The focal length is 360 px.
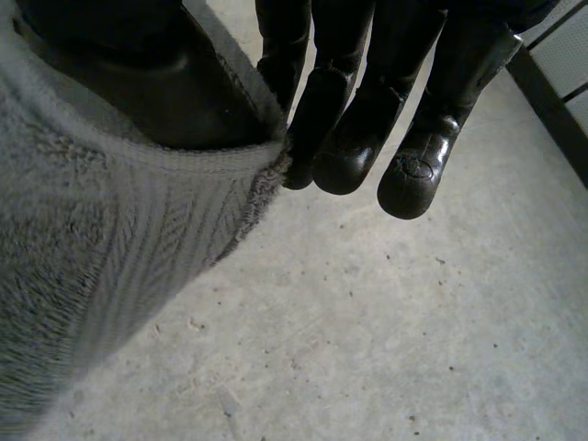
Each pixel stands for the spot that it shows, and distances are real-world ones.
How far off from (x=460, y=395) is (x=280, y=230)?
440 mm

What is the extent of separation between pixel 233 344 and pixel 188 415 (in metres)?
0.109

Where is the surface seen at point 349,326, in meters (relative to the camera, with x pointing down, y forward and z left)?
(0.187, 0.620, -0.101)

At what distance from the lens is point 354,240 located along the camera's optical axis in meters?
0.696

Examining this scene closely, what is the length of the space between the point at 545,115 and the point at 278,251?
1.151 meters

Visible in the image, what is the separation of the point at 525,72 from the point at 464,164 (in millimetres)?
629

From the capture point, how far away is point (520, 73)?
127.7cm

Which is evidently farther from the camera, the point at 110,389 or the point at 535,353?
the point at 535,353

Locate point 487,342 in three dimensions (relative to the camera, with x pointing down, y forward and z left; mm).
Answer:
(250, 718, -393)

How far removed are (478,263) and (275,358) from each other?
1.699ft

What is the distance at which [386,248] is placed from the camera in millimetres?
718

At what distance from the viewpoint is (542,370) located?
741 millimetres

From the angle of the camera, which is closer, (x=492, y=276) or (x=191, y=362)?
(x=191, y=362)

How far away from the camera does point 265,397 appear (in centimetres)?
52.7

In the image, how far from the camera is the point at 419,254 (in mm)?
745

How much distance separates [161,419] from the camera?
18.53 inches

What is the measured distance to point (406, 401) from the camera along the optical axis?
60.3cm

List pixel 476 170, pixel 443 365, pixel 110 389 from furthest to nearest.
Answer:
pixel 476 170
pixel 443 365
pixel 110 389

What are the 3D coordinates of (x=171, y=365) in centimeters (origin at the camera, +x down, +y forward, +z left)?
(20.5, 49.9, 16.6)

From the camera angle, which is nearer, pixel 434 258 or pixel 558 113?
pixel 434 258

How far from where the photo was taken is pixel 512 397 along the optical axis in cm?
68.4

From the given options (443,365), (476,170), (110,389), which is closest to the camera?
(110,389)

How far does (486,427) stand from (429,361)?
150mm
